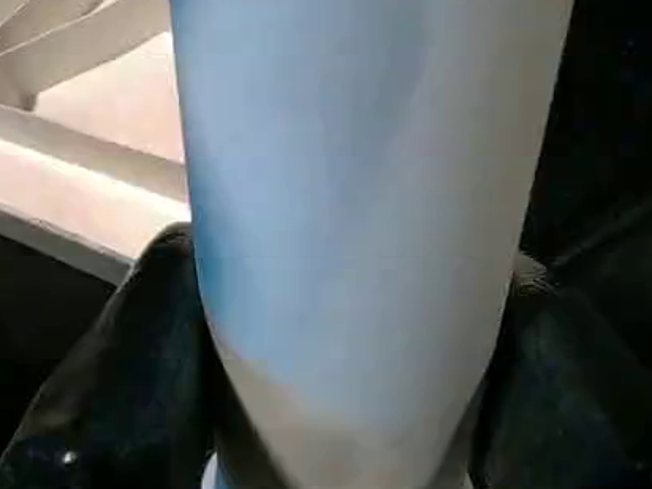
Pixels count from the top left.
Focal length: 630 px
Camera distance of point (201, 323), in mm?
71 millimetres
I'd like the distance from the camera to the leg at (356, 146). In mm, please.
54 millimetres
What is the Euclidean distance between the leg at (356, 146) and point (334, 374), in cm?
2.6 centimetres
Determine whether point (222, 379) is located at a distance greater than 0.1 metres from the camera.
No
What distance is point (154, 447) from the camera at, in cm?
5.4 centimetres
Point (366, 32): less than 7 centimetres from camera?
Yes
